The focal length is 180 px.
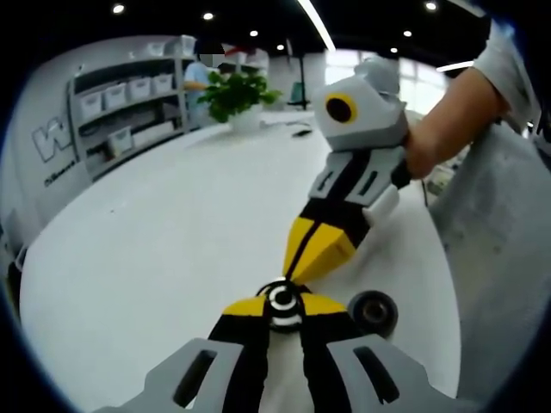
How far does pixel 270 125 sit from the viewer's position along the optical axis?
0.888m

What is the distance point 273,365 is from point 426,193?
1.104 feet

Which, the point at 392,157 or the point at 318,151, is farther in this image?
the point at 318,151

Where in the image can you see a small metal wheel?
[283,299]

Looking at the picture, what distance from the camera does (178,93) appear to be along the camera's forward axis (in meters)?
1.652

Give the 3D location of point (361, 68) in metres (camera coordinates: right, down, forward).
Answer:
(0.071, -0.125, 0.111)

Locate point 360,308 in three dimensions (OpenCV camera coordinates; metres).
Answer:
(0.057, 0.068, 0.107)

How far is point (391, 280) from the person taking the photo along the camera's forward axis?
14.0cm

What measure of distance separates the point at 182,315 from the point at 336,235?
142 mm

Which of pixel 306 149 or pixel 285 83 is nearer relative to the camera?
pixel 306 149

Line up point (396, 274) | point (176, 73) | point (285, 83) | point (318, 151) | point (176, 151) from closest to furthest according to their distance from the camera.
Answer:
point (396, 274) → point (318, 151) → point (176, 151) → point (176, 73) → point (285, 83)

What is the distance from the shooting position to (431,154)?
0.130 m

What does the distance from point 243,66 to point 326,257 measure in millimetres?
3992

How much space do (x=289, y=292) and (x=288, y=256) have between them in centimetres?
2.7

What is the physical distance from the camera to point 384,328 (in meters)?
0.091

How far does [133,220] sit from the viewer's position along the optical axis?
0.246 m

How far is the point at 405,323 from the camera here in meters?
0.102

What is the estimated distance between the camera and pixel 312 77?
3650 millimetres
